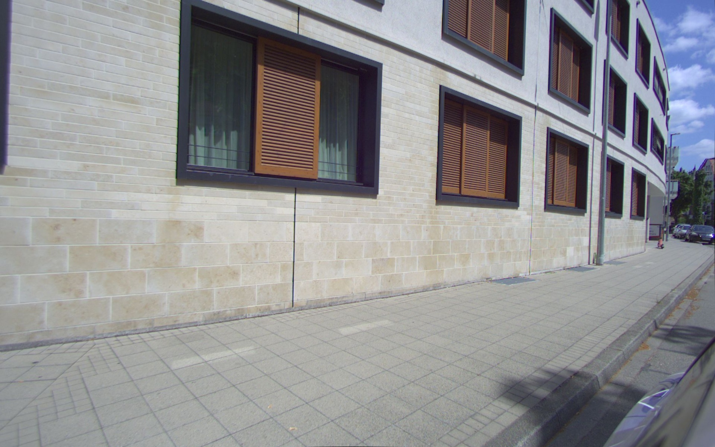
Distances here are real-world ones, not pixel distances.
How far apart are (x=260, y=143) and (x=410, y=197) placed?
9.05 ft

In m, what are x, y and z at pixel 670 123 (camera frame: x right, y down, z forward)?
(21.73, -6.30, 25.26)

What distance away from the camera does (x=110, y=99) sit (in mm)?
3946

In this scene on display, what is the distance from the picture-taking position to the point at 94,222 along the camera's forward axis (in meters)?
3.90

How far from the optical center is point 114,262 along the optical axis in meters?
3.99

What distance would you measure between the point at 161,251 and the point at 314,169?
233cm

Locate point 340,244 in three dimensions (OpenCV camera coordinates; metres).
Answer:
(-0.19, 0.38, 5.65)

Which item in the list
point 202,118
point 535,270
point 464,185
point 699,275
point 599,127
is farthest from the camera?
point 599,127

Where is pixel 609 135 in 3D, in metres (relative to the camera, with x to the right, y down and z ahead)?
(8.91, -2.81, 12.83)

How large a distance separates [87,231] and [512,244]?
8.02 meters

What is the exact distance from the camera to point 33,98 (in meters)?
3.61

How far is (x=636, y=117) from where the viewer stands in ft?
50.9

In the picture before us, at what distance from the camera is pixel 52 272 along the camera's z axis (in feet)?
12.2

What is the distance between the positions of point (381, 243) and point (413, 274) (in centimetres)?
94

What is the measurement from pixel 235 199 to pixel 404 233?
2979mm

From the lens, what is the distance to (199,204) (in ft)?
14.7

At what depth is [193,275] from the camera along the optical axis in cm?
444

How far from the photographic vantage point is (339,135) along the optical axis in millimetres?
6291

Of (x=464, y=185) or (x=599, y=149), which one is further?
(x=599, y=149)

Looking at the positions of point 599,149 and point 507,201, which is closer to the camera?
point 507,201

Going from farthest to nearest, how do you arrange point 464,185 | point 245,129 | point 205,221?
point 464,185 > point 245,129 > point 205,221

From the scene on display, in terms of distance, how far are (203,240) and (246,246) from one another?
0.53 m
